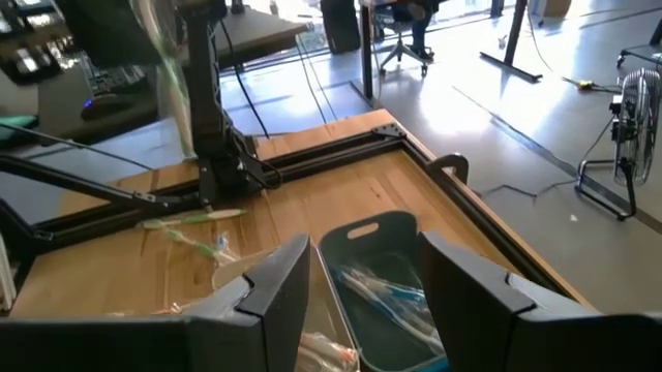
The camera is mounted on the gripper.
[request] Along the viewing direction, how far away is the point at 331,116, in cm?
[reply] Roughly 252.5 cm.
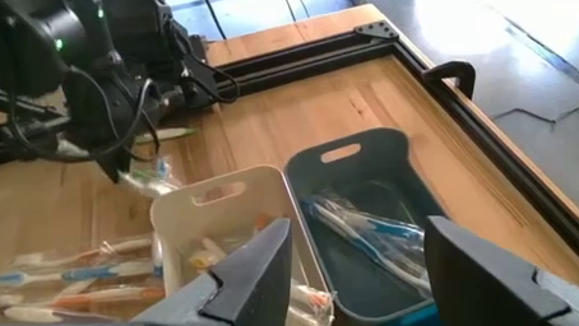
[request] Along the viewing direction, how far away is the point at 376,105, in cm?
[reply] Roughly 60.5 cm.
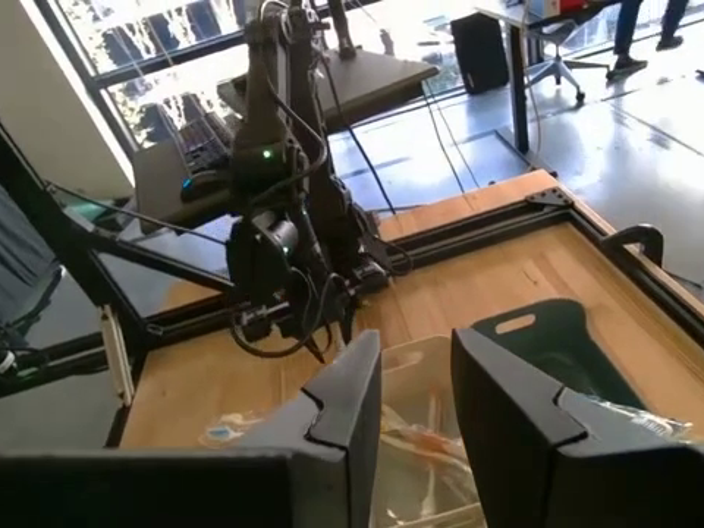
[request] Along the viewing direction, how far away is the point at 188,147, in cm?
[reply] Roughly 128.4 cm.
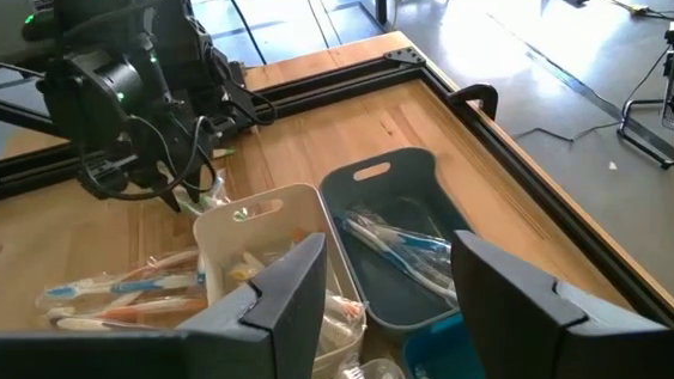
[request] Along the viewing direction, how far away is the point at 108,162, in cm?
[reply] Roughly 41.5 cm.
